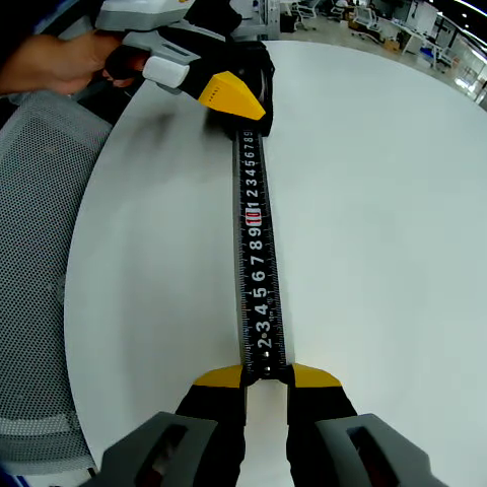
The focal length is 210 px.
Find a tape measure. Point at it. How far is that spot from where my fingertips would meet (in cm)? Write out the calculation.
Where the fingertips would meet: pixel (274, 356), depth ≈ 12.5 cm
Tape measure: pixel (264, 352), depth ≈ 10.6 cm
Ahead = object depth - fingertip depth = 10.6 - 12.5 = -1.9 cm
Right of the fingertips ≈ -0.6 cm
Down from the fingertips ≈ -1.2 cm
Straight-line distance = sqrt(ahead^2 + right^2 + down^2) = sqrt((-1.9)^2 + (-0.6)^2 + (-1.2)^2) = 2.3 cm
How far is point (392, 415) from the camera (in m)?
0.109
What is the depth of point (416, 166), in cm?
16.2
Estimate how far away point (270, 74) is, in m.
0.132
